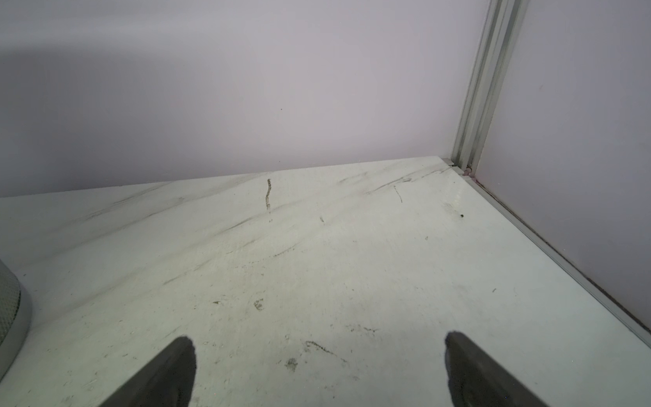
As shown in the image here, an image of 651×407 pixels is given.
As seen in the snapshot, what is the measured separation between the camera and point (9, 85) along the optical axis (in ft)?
1.03

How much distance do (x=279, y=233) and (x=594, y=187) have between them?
0.34 meters

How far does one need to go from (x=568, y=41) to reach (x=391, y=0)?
0.661 ft

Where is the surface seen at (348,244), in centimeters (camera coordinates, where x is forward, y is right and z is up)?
(28.3, 2.4, -4.0)

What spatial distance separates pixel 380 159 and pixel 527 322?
0.29 m

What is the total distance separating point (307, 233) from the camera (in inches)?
11.68

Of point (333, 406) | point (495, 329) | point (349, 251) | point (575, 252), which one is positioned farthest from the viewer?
point (575, 252)

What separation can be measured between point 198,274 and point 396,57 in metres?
0.36

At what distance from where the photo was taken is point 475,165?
45.4 centimetres

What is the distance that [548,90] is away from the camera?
0.32 m

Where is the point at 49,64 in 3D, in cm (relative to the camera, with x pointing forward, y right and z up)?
(31.0, -34.4, 16.1)

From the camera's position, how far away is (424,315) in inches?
8.63

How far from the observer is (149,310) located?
221 millimetres

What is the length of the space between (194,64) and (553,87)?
0.44m

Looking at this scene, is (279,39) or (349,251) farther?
(279,39)

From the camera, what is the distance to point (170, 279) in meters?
0.25

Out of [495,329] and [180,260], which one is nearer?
[495,329]

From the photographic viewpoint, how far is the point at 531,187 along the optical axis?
1.187ft

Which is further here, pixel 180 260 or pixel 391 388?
pixel 180 260

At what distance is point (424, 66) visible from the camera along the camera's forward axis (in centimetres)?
38.6

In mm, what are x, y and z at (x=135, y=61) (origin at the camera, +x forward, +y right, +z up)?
(323, -243, 170)

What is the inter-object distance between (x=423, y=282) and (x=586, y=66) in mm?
273

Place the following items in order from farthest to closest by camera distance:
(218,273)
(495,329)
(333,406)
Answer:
(218,273)
(495,329)
(333,406)
